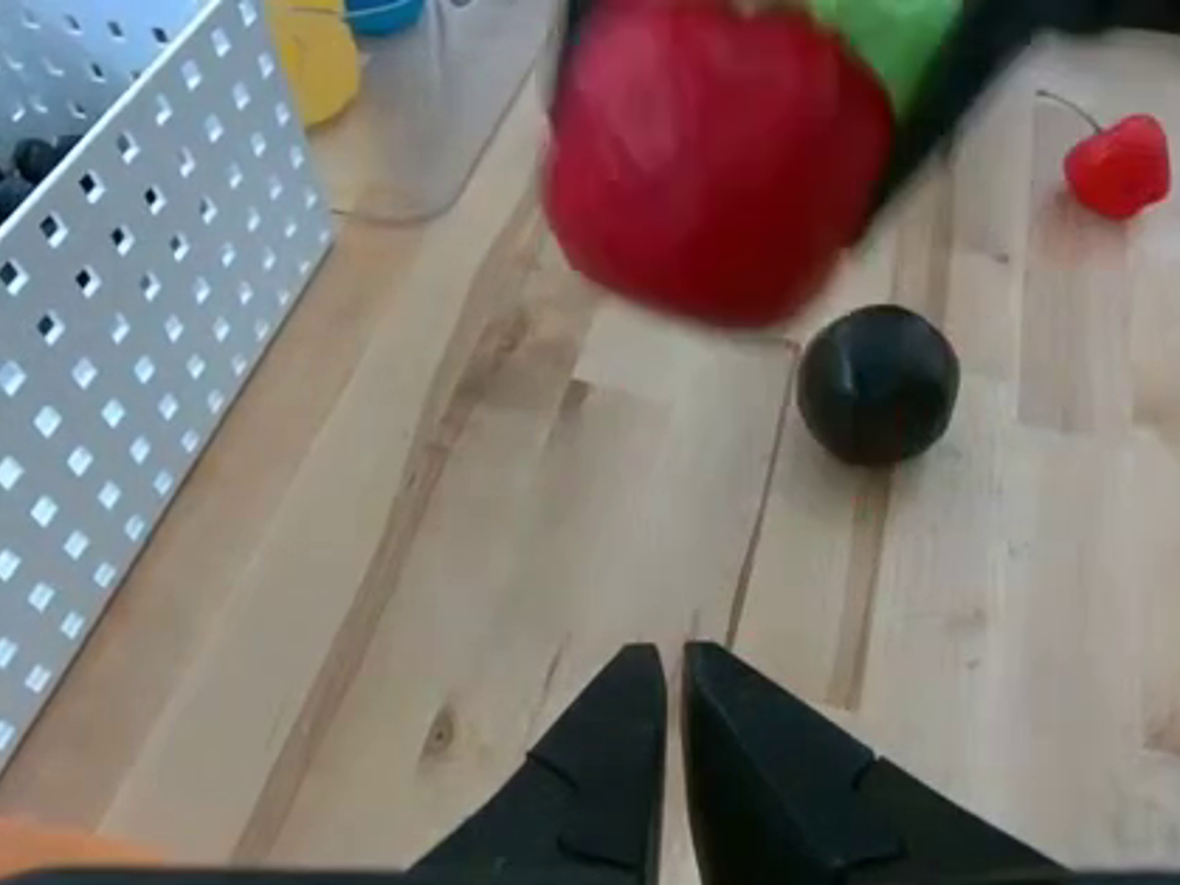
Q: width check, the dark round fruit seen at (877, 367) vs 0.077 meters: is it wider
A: No
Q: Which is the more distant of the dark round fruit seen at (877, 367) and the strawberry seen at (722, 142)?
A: dark round fruit
